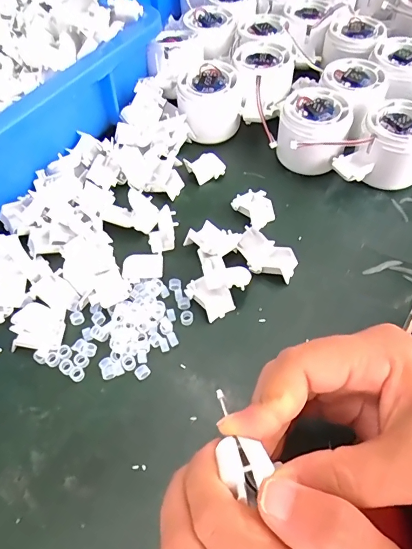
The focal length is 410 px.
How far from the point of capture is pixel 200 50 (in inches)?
15.77

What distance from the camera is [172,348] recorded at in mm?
277

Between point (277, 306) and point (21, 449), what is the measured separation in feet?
0.612

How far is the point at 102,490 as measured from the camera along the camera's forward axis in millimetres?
232

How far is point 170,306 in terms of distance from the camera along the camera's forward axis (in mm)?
293

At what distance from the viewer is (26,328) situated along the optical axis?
279 millimetres

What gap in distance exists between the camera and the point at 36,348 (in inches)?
10.88

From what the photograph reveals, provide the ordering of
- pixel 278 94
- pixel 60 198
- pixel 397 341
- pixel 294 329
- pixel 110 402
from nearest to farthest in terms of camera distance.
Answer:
pixel 397 341 < pixel 110 402 < pixel 294 329 < pixel 60 198 < pixel 278 94

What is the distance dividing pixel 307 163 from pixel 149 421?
24.3 centimetres

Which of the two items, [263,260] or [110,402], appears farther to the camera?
[263,260]

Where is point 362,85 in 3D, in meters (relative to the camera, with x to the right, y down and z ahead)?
(0.137, -0.165, 0.363)

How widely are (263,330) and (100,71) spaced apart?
0.816 ft

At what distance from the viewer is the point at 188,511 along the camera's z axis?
15.5 cm

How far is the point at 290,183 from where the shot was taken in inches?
14.34

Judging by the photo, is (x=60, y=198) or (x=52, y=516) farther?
(x=60, y=198)

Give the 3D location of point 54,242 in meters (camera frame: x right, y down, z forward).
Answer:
(-0.117, -0.025, 0.319)

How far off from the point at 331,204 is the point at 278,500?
0.828 ft

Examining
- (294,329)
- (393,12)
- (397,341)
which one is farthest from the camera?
(393,12)

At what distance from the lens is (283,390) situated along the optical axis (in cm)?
17.1

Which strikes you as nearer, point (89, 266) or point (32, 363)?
point (32, 363)

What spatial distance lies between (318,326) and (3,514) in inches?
8.66

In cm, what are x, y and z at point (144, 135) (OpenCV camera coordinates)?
(-5.5, -12.5, 37.3)

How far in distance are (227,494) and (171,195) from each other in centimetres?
25.2
